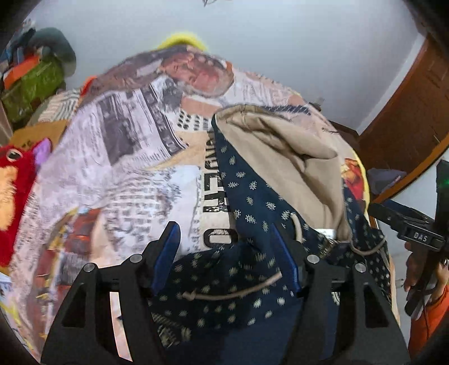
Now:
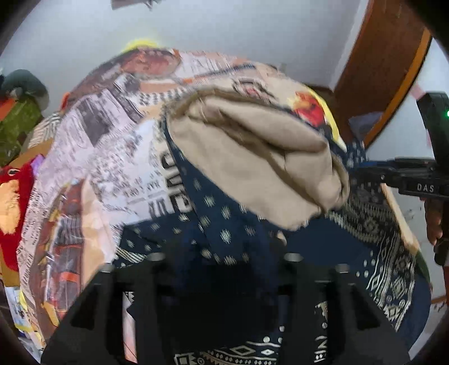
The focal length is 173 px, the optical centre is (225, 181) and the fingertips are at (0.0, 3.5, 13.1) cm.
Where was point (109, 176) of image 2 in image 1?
[130, 228]
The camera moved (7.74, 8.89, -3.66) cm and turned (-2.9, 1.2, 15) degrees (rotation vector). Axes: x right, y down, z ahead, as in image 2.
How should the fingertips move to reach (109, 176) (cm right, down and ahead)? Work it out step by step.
In image 1: (130, 228)
Lens distortion: too large to triangulate
Depth by eye ≈ 22.9 cm
Right of the camera ≈ -18.4 cm
Down from the camera ≈ -0.7 cm
Offset = (right, down, depth) − fingertips = (-18.4, -0.7, 22.9) − (0.0, 3.5, 13.1) = (-18.4, -4.2, 9.8) cm
Between the fingers? no
